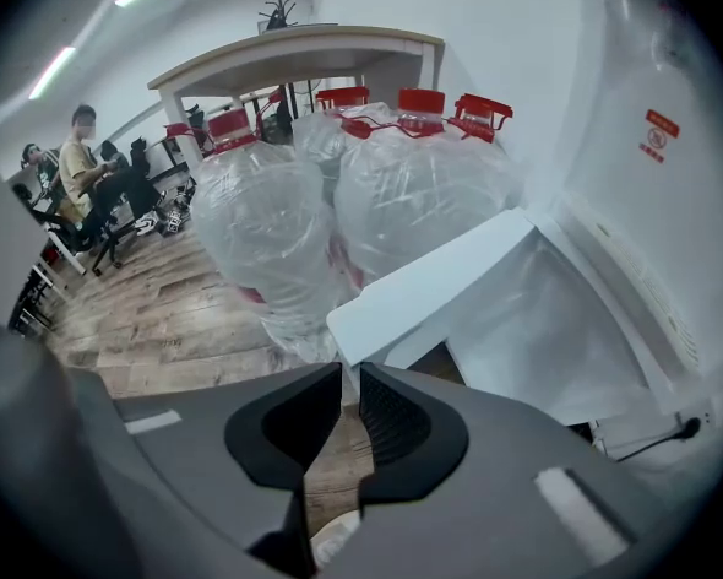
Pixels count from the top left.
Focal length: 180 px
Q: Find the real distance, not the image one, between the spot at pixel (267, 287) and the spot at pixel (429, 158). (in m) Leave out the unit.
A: 0.310
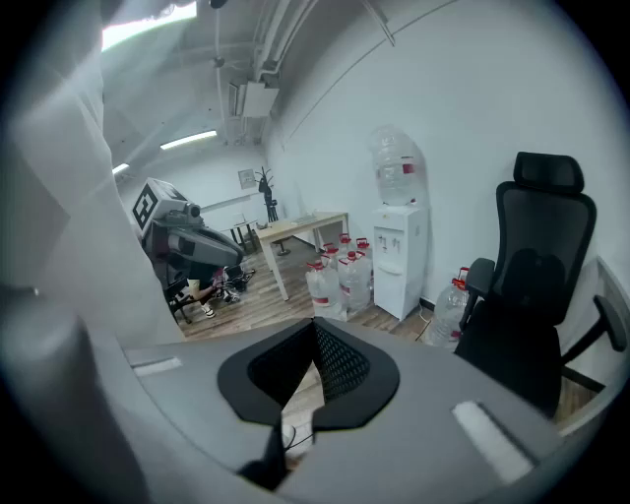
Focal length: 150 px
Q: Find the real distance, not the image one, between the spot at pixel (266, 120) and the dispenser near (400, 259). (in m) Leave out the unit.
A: 4.345
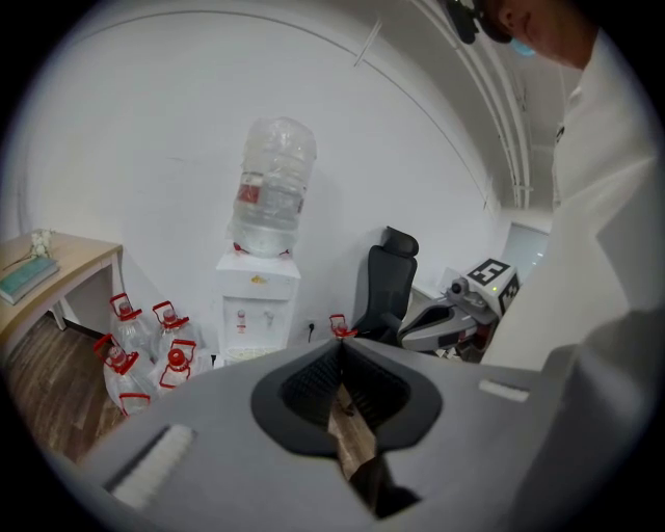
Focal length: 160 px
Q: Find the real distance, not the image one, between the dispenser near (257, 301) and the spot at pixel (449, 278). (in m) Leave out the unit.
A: 1.516
